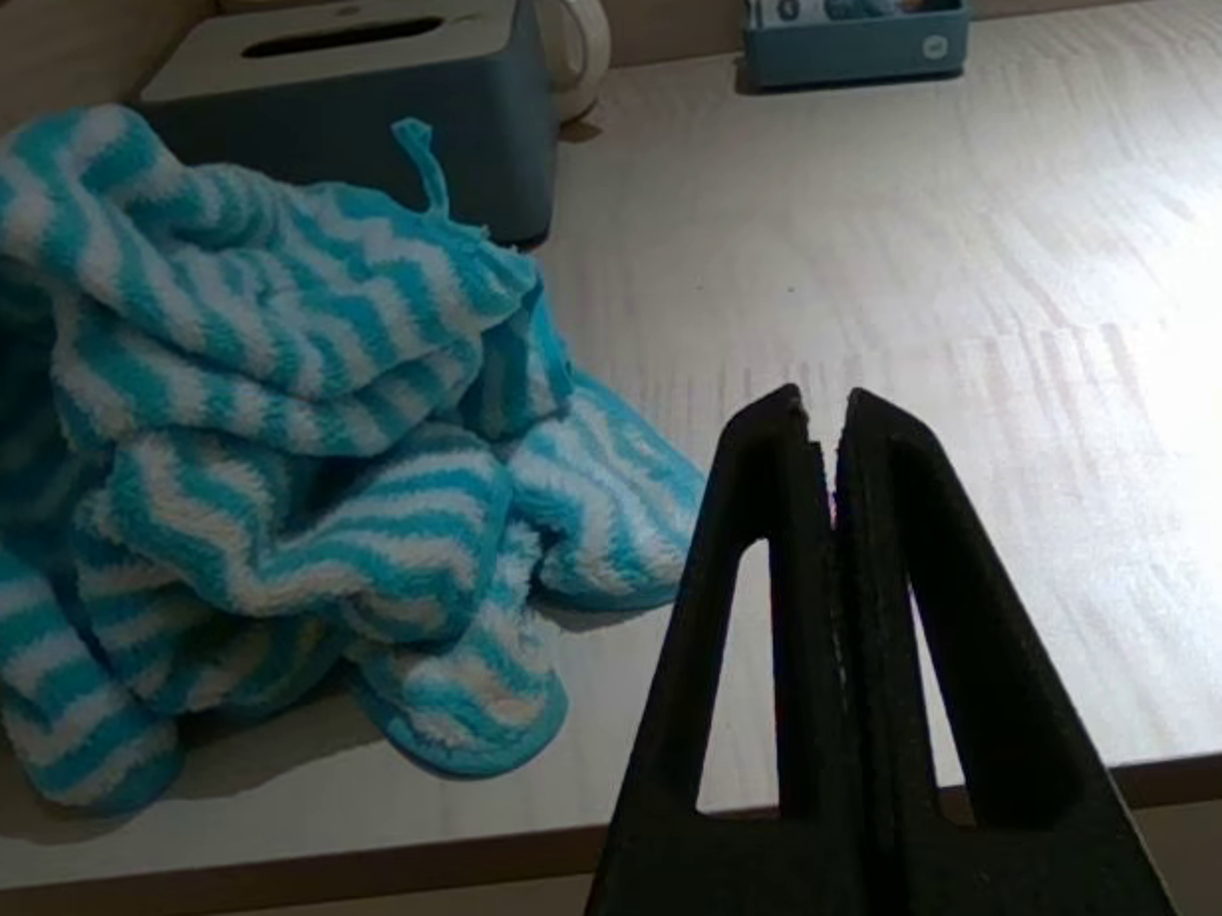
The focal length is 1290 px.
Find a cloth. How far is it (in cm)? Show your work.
Position in the image: (231, 454)
Opposite edges: (9, 139), (471, 773)
Apparent size = √((471 - 9)² + (773 - 139)²) = 784 px
Physical size ≈ 19.0 cm
Depth = focal length · physical size / apparent size = 1290 · 19.0 / 784 = 31.3 cm
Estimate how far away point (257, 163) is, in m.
0.53
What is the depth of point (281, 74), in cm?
51.7
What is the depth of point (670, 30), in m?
0.72
